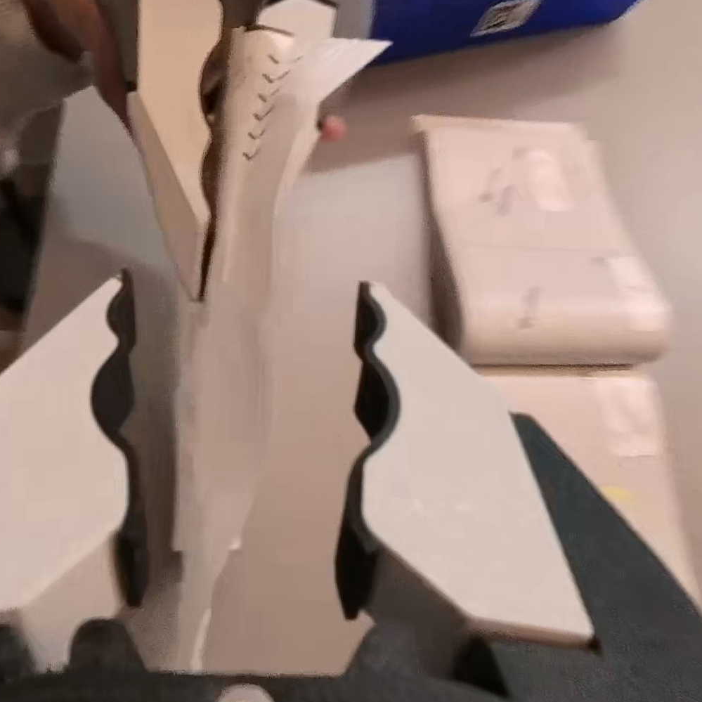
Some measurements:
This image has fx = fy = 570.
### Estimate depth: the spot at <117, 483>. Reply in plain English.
Seen from the camera, the spot at <117, 483> lies at a depth of 7.3 centimeters.

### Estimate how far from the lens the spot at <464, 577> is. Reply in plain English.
The spot at <464, 577> appears at a camera distance of 7.1 centimeters.

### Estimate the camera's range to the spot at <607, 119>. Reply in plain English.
The image puts the spot at <607, 119> at a depth of 47.3 centimeters.

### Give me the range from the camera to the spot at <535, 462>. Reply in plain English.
The range from the camera to the spot at <535, 462> is 8.8 centimeters.

